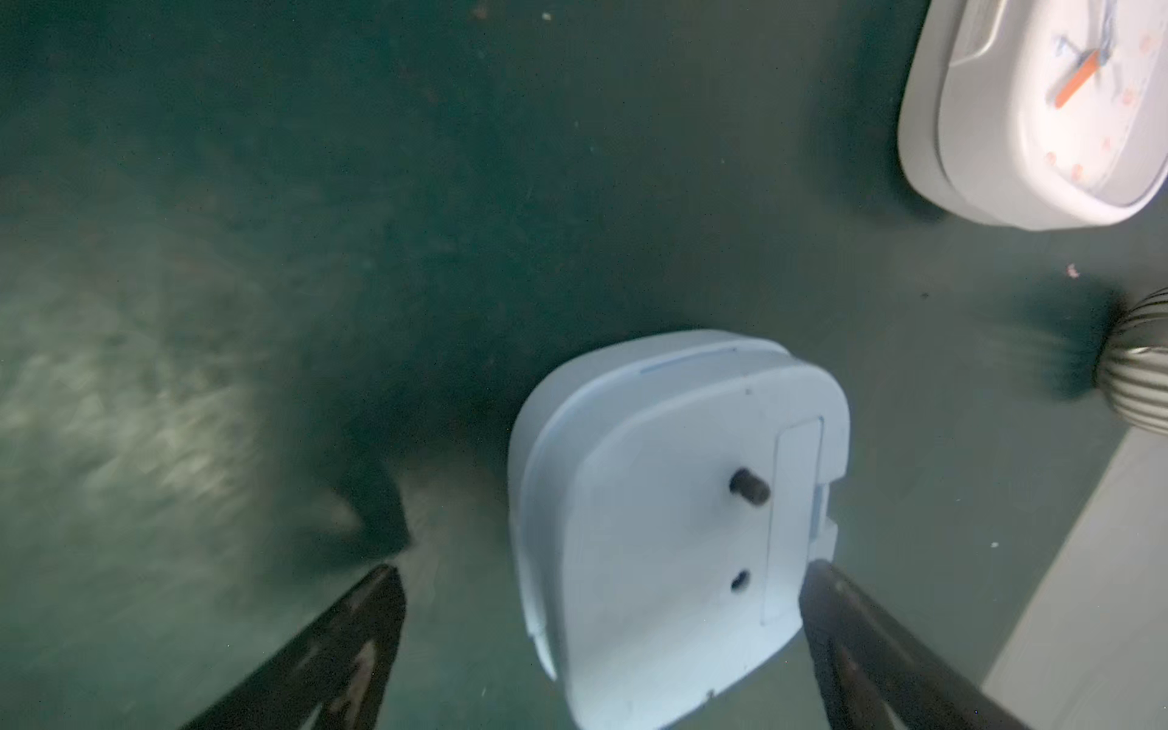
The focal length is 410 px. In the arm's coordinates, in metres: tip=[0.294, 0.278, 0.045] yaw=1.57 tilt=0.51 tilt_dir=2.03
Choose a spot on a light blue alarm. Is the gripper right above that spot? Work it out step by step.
Light blue alarm: at (663, 507)
Spot straight below the gripper: (595, 591)
Offset right in the picture ~ 0.014 m
Offset up in the picture ~ 0.021 m
Picture right, in the arm's axes = (cos(yaw), sin(yaw)) = (cos(1.57), sin(1.57)) = (0.001, 1.000)
Picture up, in the arm's axes = (-sin(yaw), cos(yaw)) = (-1.000, 0.001)
Move = offset right * picture right + offset up * picture up = 0.014 * (0.001, 1.000) + 0.021 * (-1.000, 0.001) = (-0.021, 0.014) m
Target = tip + move = (0.294, 0.278) + (-0.021, 0.014) = (0.273, 0.292) m
Length of the move = sqrt((-0.021)**2 + 0.014**2) = 0.025 m
Lined up (within 0.02 m)? 0.025 >= 0.02, so no
